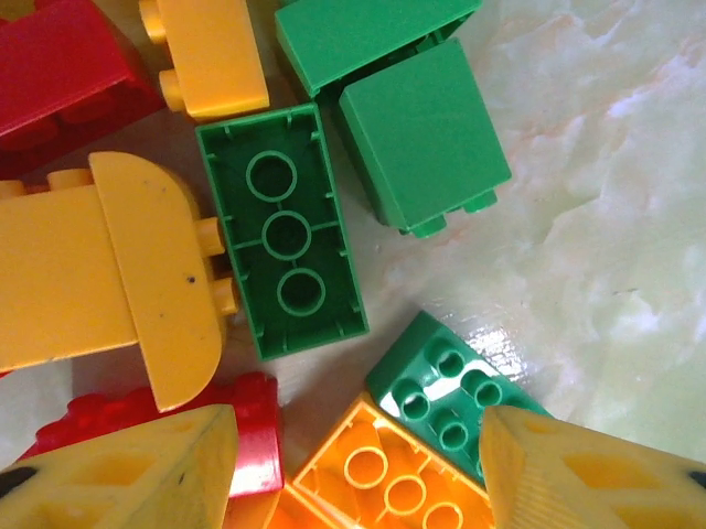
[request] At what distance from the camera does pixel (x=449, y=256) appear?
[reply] Approximately 14.7 centimetres
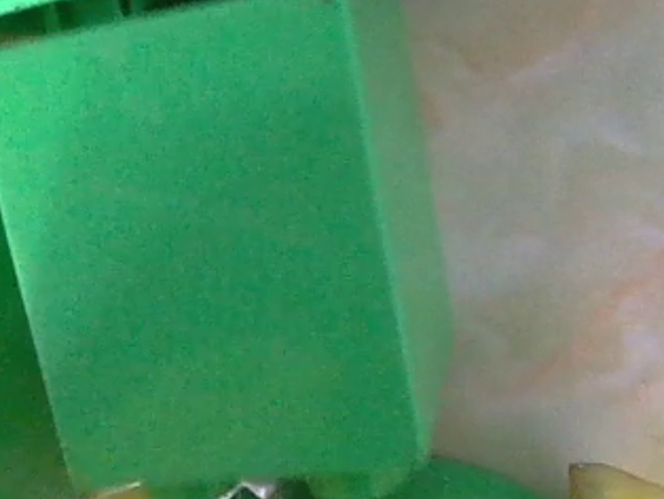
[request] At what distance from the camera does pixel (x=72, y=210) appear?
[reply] Approximately 6.7 centimetres
